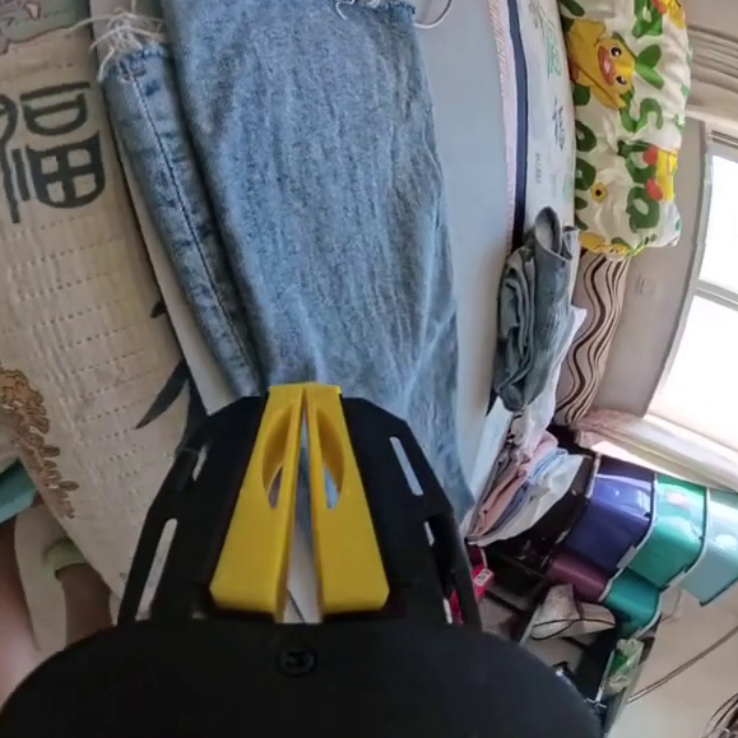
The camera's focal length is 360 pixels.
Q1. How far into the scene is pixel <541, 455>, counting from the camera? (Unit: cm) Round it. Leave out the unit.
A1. 98

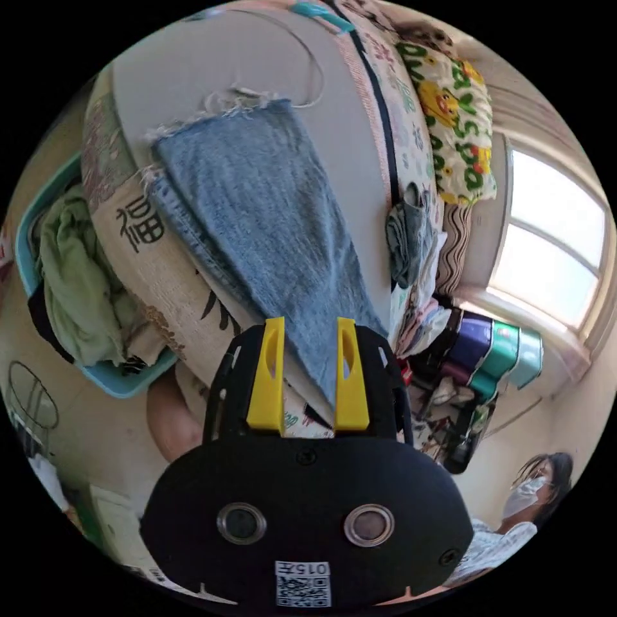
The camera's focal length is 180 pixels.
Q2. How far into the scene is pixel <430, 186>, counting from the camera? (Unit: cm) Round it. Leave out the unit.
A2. 60

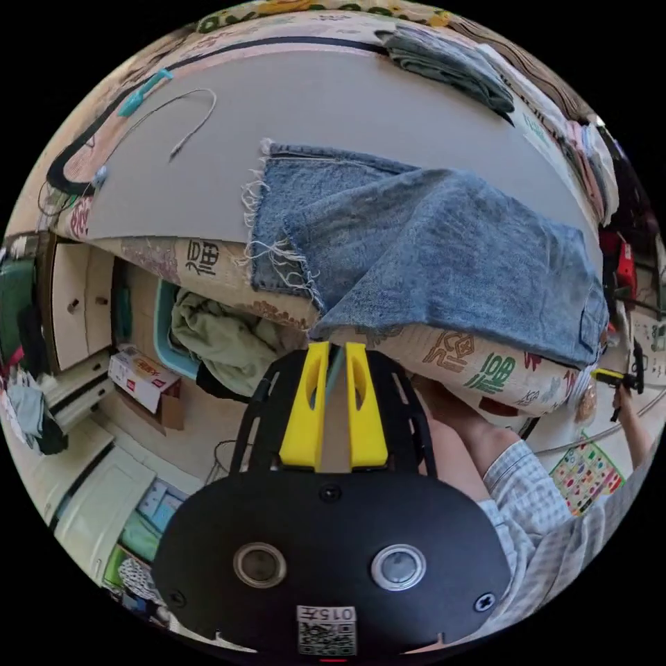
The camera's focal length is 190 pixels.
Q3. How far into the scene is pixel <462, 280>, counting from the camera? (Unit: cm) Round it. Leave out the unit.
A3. 19

